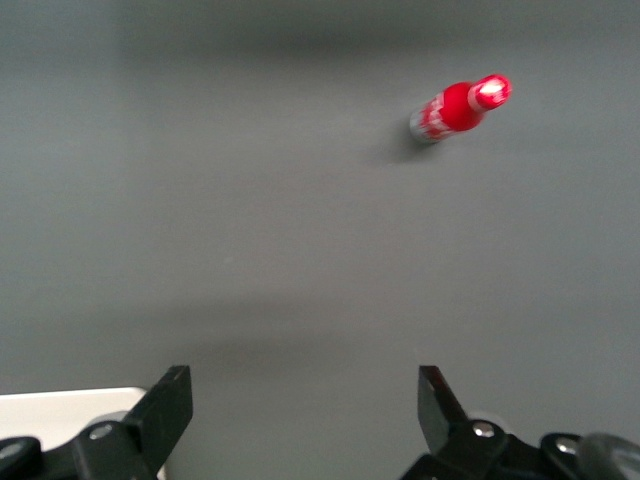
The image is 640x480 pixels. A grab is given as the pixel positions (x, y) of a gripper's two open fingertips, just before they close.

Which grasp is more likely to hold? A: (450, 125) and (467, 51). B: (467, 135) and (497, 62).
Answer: B

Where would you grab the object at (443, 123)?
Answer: [[467, 59], [476, 140]]

